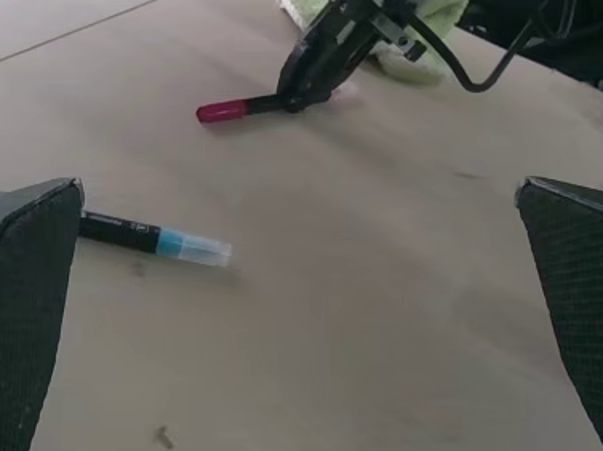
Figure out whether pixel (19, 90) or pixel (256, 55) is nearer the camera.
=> Pixel (19, 90).
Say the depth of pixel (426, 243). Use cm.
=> 34.3 centimetres.
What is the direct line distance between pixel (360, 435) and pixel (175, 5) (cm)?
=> 37.4 centimetres.
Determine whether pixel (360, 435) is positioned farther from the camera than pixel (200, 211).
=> No.
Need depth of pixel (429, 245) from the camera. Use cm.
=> 34.3 centimetres.
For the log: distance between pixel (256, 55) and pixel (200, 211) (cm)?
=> 19.8 centimetres.
